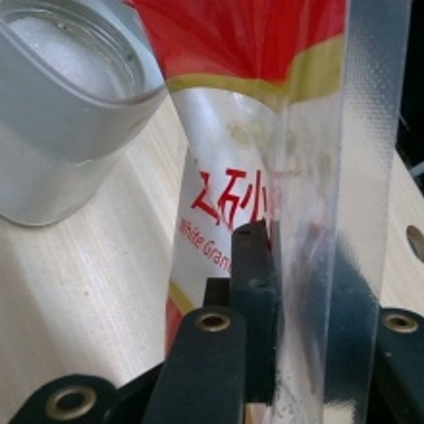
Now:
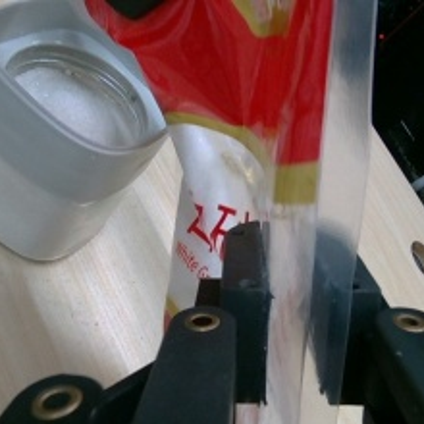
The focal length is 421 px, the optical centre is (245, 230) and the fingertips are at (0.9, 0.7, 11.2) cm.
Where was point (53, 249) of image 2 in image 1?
[42, 214]
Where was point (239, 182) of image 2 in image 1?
[248, 149]
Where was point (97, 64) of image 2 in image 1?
[90, 17]
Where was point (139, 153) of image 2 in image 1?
[136, 109]
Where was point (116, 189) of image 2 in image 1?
[111, 150]
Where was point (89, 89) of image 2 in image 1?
[83, 45]
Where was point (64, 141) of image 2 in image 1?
[56, 90]
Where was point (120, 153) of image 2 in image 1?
[116, 106]
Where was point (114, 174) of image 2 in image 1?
[109, 131]
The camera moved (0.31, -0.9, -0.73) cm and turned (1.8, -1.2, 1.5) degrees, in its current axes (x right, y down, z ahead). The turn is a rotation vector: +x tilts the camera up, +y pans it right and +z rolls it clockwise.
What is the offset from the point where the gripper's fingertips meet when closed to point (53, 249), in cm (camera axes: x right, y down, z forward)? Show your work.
Same point in image 1: (42, 214)
Lens distortion: small
With the camera's turn undone = (42, 214) rotated by (-1.8, 1.2, -1.5) degrees = (53, 232)
Disparity in y = 232 - 249 = -17 px
Pixels from centre = 232 - 230 = 2 px
Depth = (focal length · move down - pixels from centre · move ahead) / disparity = (421 · (-0.9) - 2 · (-0.73)) / (-17) = (-378.9 - (-1.46)) / (-17) = -377.44 / (-17) = 22.2 cm
Right of the camera = (x - centre x) · depth / focal length = (53 - 245) · 22.2 / 421 = -10.1 cm
Down from the camera = (y - centre y) · depth / focal length = (249 - 230) · 22.2 / 421 = 1.0 cm
From the fingertips = (right, down, depth) - fingertips = (-10.1, 1.0, 22.2) - (0.9, 0.7, 11.2) = (-11.0, 0.3, 11.0) cm
Would the fingertips close on that exact spot? no
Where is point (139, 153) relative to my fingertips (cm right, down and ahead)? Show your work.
Same point in image 1: (136, 109)
Lens distortion: small
With the camera's turn undone = (136, 109) rotated by (-1.8, 1.2, -1.5) degrees = (143, 127)
Disparity in y = 127 - 153 = -26 px
Pixels from centre = 127 - 230 = -103 px
Depth = (focal length · move down - pixels from centre · move ahead) / disparity = (421 · (-0.9) - (-103) · (-0.73)) / (-26) = (-378.9 - 75.19) / (-26) = -454.09 / (-26) = 17.5 cm
Right of the camera = (x - centre x) · depth / focal length = (139 - 245) · 17.5 / 421 = -4.4 cm
Down from the camera = (y - centre y) · depth / focal length = (153 - 230) · 17.5 / 421 = -3.2 cm
From the fingertips = (right, down, depth) - fingertips = (-4.4, -3.2, 17.5) - (0.9, 0.7, 11.2) = (-5.3, -3.9, 6.3) cm
Would the fingertips close on that exact spot? no
